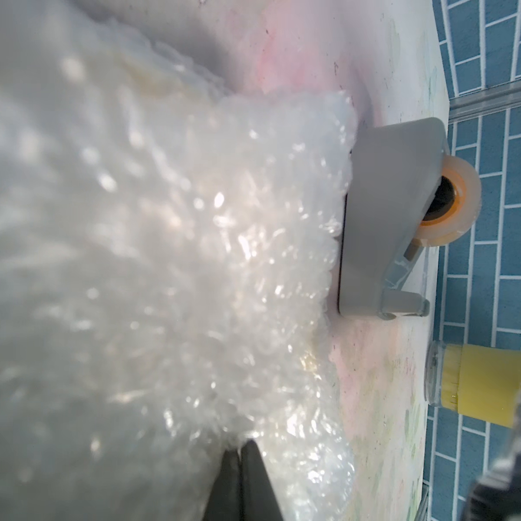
To bring the tool in line with the tape dispenser @ <392, 212>, nudge it right.
The TCP, moving up or down in the tool frame to center on the tape dispenser @ <392, 212>, needs to go four centimetres up.
For the fingertips to be even with the tape dispenser @ <392, 212>, the arm must advance eleven centimetres.
